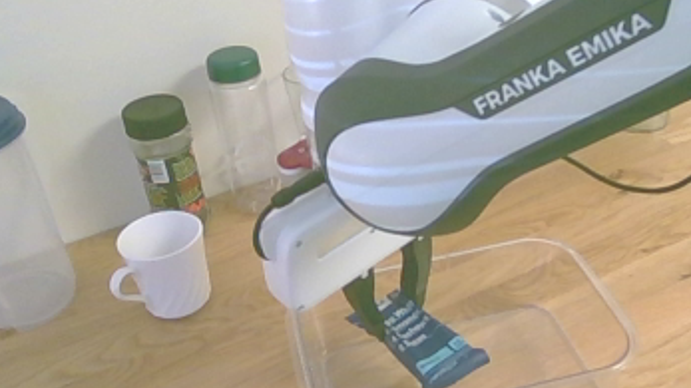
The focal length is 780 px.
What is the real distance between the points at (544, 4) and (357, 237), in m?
0.28
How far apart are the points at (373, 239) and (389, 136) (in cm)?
21.9
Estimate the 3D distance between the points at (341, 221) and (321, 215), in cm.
2.0
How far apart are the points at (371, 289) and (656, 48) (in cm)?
35.8
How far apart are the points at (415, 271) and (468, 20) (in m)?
0.28
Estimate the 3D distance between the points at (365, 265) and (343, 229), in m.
0.04
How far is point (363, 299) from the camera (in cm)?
61.6
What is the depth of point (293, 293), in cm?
54.7
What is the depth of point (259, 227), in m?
0.52
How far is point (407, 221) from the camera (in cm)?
39.0
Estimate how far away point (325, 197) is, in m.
0.54
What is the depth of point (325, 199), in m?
0.54
